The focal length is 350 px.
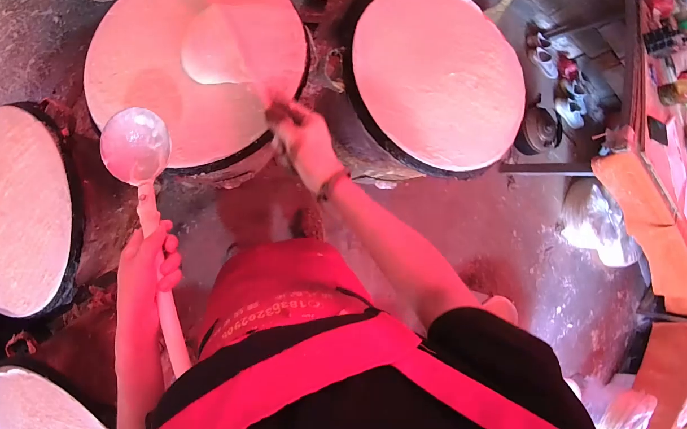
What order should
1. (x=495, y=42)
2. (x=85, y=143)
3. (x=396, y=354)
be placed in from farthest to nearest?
(x=495, y=42)
(x=85, y=143)
(x=396, y=354)

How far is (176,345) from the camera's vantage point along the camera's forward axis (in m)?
0.30

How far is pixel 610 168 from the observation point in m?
0.95

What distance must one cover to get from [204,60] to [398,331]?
449 millimetres

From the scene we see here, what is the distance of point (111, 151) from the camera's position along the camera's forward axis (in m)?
0.35

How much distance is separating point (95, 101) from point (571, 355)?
2.65 metres

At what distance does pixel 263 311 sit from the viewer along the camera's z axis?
43.6 cm

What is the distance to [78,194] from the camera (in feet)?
1.42

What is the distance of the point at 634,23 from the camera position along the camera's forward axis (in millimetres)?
845

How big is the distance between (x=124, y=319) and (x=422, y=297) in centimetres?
32.5

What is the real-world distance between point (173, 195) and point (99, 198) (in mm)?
657

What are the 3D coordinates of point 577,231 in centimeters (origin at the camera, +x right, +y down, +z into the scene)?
(130.6, 12.6, 161.6)

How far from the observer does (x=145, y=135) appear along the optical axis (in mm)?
375

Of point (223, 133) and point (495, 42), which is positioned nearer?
point (223, 133)

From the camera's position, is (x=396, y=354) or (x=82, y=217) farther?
(x=82, y=217)

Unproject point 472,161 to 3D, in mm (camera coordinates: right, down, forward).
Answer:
(241, -96, 610)

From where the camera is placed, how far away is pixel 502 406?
0.605ft

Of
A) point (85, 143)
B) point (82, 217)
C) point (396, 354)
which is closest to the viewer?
point (396, 354)

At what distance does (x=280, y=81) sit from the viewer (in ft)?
1.64

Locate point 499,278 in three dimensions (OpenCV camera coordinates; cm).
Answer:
(80.2, 33.9, 164.3)

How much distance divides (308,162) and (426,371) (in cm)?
29.6

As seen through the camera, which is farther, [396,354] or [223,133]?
[223,133]

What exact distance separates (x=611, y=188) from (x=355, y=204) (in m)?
1.19
